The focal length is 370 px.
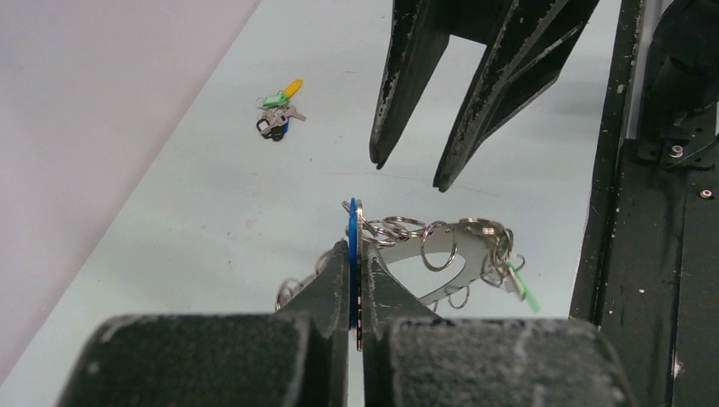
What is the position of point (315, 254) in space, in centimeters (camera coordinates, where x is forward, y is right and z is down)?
(49.0, -6.2, 6.8)

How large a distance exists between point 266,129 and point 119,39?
10.86 inches

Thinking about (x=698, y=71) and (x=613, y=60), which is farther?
(x=613, y=60)

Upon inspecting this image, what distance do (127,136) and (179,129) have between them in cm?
9.1

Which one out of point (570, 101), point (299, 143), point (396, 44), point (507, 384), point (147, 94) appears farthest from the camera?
point (147, 94)

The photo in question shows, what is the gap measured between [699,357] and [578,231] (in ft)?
0.483

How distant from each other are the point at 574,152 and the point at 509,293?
20.1 cm

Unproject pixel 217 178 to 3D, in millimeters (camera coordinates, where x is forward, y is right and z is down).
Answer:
(608, -242, -43)

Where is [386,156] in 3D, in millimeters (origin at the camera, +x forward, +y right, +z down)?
(145, 10, -19)

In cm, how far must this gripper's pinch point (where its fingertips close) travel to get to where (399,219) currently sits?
32.7

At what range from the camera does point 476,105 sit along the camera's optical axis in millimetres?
119

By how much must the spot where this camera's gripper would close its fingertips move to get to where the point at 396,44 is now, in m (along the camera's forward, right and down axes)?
(-0.024, 0.013, -0.074)

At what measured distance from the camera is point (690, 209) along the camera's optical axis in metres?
0.381

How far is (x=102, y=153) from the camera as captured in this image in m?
0.602

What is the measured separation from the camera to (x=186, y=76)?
27.95 inches

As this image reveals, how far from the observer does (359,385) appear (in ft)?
0.230

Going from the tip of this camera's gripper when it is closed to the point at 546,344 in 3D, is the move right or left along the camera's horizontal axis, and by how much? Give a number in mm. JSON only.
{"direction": "right", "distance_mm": 18}

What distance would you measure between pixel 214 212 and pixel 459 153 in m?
0.525

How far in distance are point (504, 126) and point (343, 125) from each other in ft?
0.786

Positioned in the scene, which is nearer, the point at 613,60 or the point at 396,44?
the point at 396,44

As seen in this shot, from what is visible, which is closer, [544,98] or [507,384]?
[507,384]

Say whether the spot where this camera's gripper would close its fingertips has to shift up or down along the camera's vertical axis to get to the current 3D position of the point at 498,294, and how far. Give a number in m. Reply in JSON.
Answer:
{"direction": "down", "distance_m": 0.082}

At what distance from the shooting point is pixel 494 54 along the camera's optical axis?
114 millimetres

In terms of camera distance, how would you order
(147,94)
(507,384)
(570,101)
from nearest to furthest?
(507,384) < (570,101) < (147,94)

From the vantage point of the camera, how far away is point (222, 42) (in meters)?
0.768

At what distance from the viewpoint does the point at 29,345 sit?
1.831ft

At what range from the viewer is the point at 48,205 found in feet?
1.804
